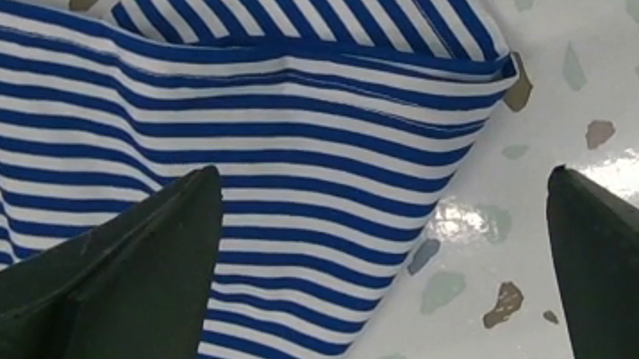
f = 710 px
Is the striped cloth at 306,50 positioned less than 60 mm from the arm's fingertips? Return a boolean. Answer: False
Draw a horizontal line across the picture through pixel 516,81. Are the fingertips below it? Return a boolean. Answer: True
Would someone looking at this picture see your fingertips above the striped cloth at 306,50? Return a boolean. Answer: False
